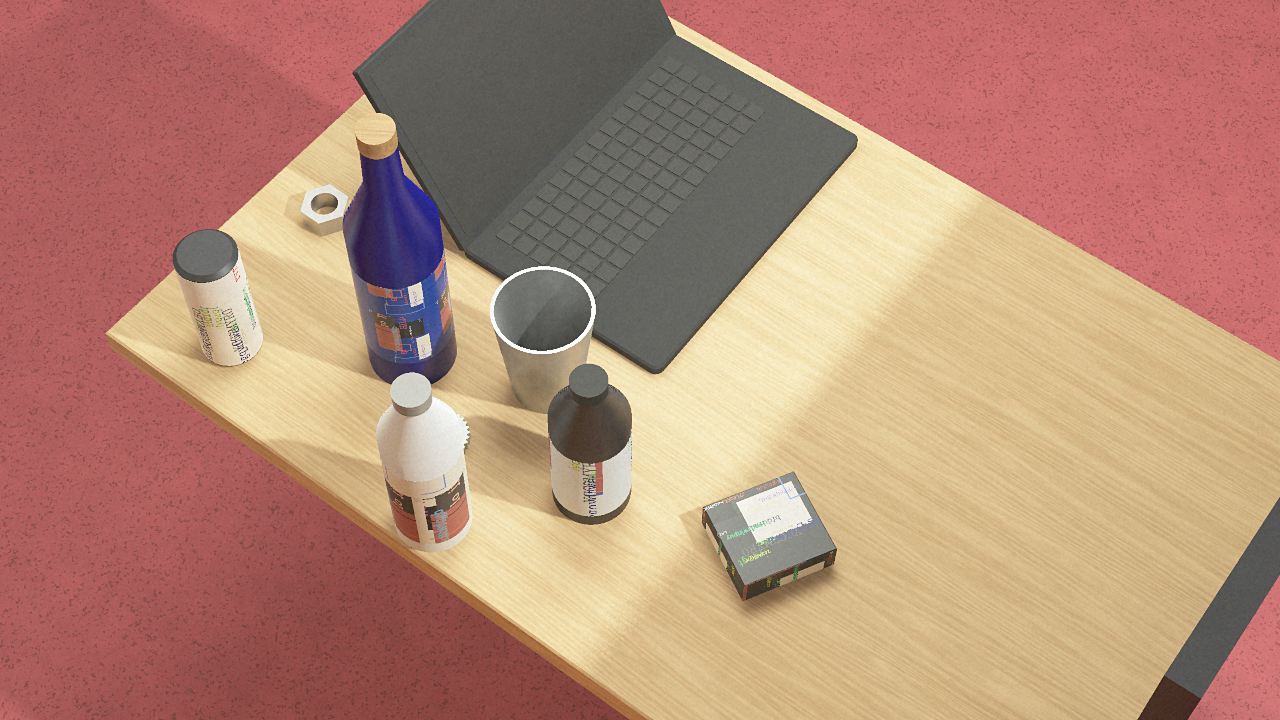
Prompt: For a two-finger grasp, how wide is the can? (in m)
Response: 0.05

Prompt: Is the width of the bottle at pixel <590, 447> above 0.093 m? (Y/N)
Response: N

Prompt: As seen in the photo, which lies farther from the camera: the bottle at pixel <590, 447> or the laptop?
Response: laptop

